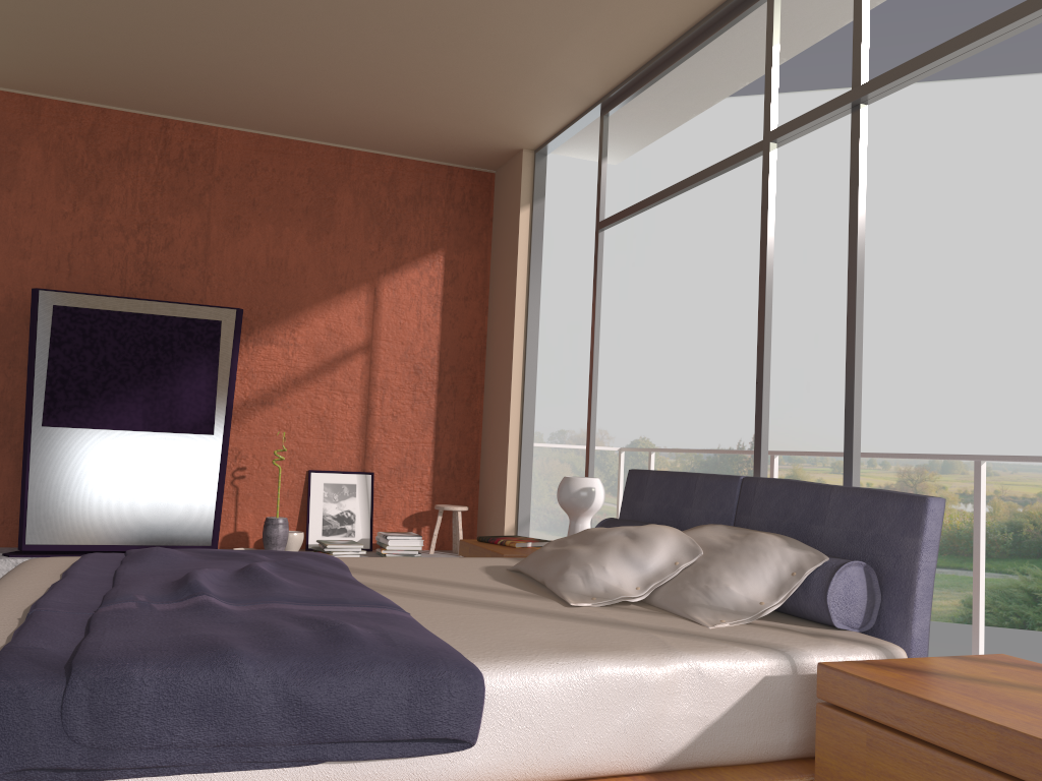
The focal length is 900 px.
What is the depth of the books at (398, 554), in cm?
611.9
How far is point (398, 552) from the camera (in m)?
6.12
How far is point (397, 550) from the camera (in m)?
6.09
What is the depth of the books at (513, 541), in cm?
435.9
